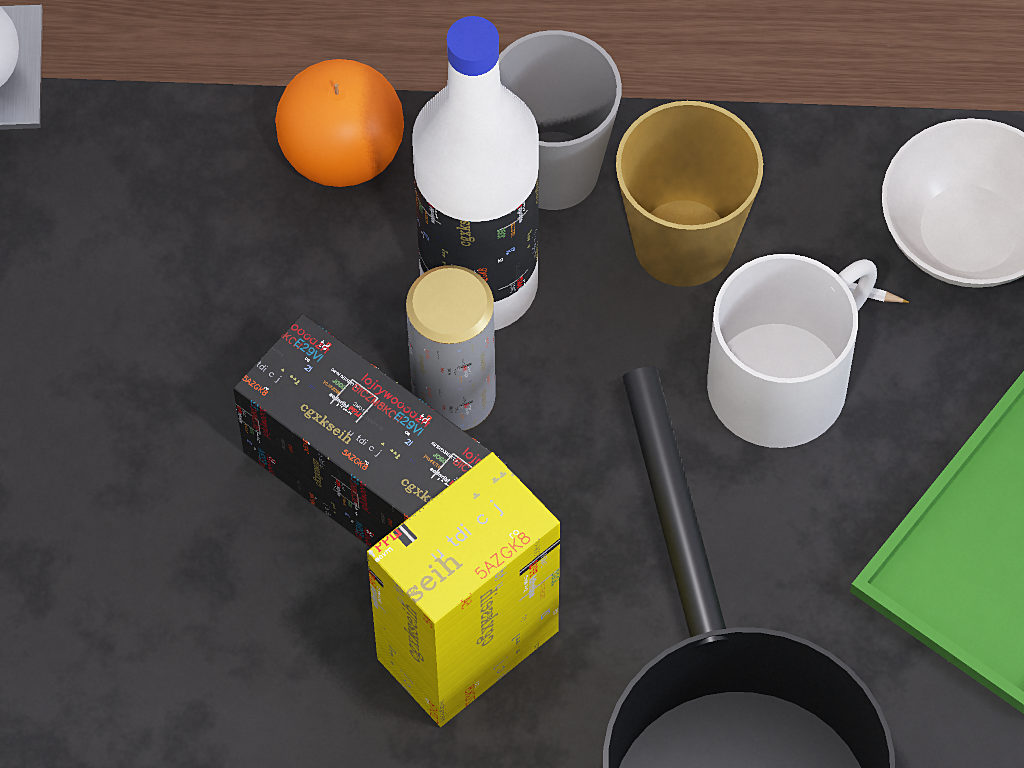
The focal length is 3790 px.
Work out how far the mug near (784, 347) is from pixel (70, 153).

0.5 m

The bottle near (479, 174) is how far from pixel (908, 150)?

0.3 m

Camera distance of the bottle near (479, 174)?

2.3 m

